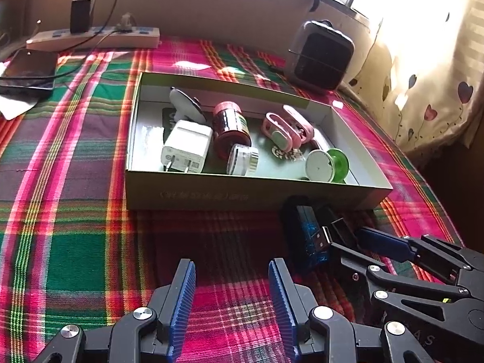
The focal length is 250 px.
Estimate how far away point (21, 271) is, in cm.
10.4
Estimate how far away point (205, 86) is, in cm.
24.2
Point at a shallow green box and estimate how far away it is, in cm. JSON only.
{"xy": [150, 188], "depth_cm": 14.1}
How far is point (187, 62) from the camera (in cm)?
35.2
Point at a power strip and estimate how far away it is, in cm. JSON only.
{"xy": [142, 37], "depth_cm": 34.4}
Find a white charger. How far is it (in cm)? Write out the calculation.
Pixel: (184, 150)
Endpoints: (165, 141), (206, 154)
Span in pixels = sqrt((206 - 165)**2 + (154 - 141)**2) = 43 px
True span ~ 3.2 cm
Depth = focal length * true span / span in pixels = 250 * 3.2 / 43 = 18.6 cm
